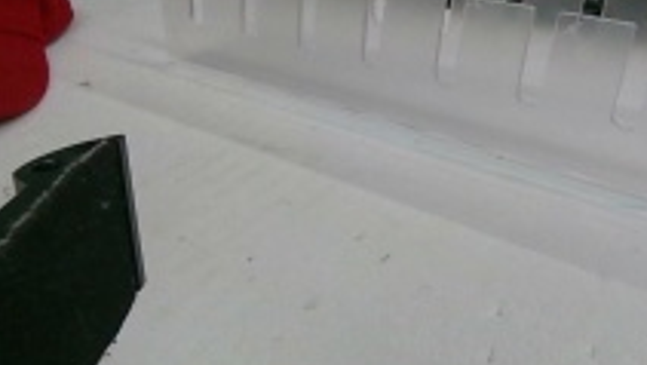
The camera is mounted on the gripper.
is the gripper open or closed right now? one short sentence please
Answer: i can't tell for sure, since only one dark finger is clearly in view.
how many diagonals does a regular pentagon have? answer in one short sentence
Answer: a regular pentagon has five diagonals.
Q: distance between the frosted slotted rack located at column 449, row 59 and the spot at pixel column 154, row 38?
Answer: 23 cm
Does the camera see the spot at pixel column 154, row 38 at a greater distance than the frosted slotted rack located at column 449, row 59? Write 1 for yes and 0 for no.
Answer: 1
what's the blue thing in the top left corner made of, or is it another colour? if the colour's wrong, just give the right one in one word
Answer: red
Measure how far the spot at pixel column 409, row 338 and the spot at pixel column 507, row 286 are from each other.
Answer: 4 cm
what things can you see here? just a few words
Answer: frosted slotted rack, red object, dark gripper finger, white surface
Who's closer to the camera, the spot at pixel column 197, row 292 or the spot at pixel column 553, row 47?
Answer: the spot at pixel column 197, row 292
